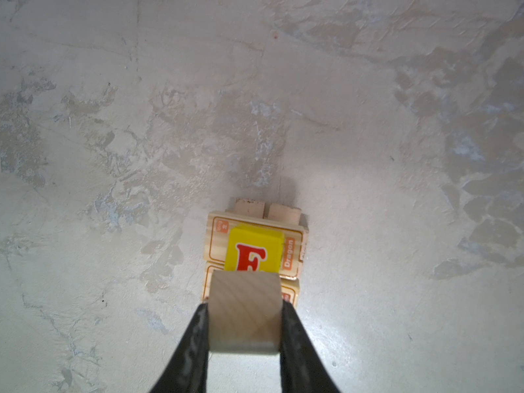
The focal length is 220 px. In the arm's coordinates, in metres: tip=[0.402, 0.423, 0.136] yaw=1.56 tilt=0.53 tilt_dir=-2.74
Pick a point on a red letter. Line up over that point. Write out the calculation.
Red letter: pixel (254, 250)
Where the gripper would land: (241, 319)
Gap right in the image ≈ 0.002 m
Gap up in the image ≈ 0.023 m
Image right, in the arm's axes = (cos(yaw), sin(yaw)) = (cos(1.56), sin(1.56)) = (0.011, 1.000)
Image up, in the arm's axes = (-sin(yaw), cos(yaw)) = (-1.000, 0.011)
Move = gap right * image right + gap up * image up = 0.002 * (0.011, 1.000) + 0.023 * (-1.000, 0.011) = (-0.023, 0.002) m
Target = tip + move = (0.402, 0.423) + (-0.023, 0.002) = (0.379, 0.425) m
Length of the move = sqrt((-0.023)^2 + 0.002^2) = 0.023 m
Lined up before moving (within 0.02 m)? 0.023 >= 0.02, so no
